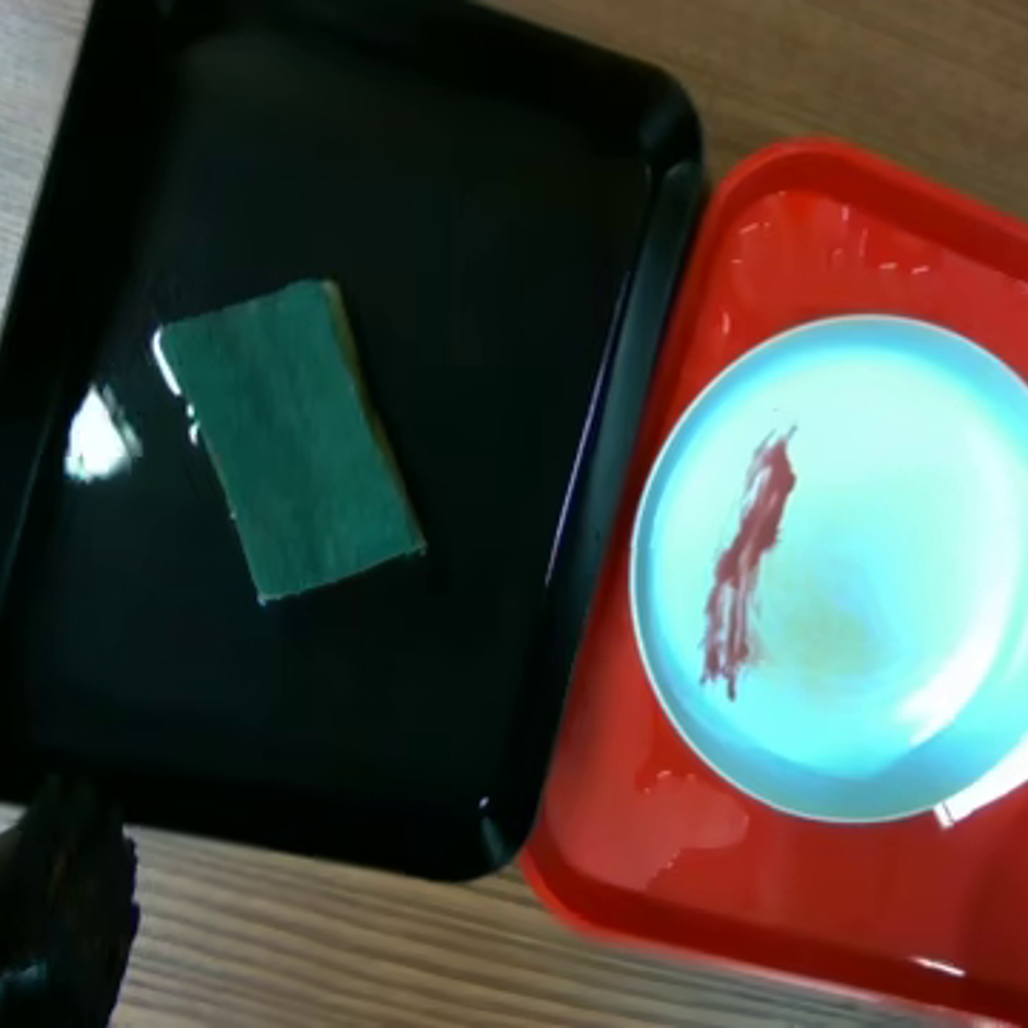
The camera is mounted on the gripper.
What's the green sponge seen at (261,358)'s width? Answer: A grasp on the green sponge seen at (261,358) requires a jaw opening of about 0.050 m.
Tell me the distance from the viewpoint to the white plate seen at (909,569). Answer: From where the picture was taken, the white plate seen at (909,569) is about 0.361 m away.
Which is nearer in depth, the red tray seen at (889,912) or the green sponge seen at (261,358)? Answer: Measured from the camera, the closer of the red tray seen at (889,912) and the green sponge seen at (261,358) is the green sponge.
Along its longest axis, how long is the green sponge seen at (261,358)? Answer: The longest visible dimension of the green sponge seen at (261,358) is 0.089 m.
